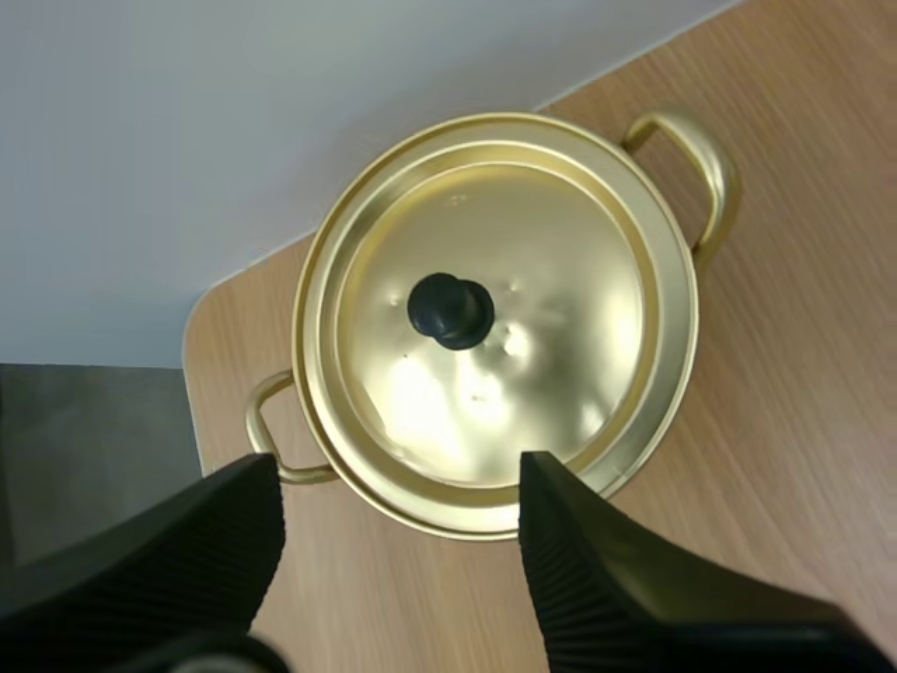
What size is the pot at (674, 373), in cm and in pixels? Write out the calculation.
Real span ≈ 16.9 cm
Edge pixels: (436, 535), (552, 119)
Apparent span = √((552 − 436)² + (535 − 119)²) = 432 px
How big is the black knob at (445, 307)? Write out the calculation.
Real span ≈ 3.4 cm
Edge pixels: (411, 290), (490, 330)
Apparent span = √((490 − 411)² + (330 − 290)²) = 89 px
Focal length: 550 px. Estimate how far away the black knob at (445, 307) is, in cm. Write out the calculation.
Distance = focal length × real span / apparent span = 550 × 3.4 / 89 = 21.0 cm
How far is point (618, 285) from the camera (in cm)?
19.8
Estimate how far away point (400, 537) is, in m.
0.305
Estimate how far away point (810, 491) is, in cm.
22.8
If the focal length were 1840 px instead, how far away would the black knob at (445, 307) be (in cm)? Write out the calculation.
Distance = focal length × real span / apparent span = 1840 × 3.4 / 89 = 70.3 cm
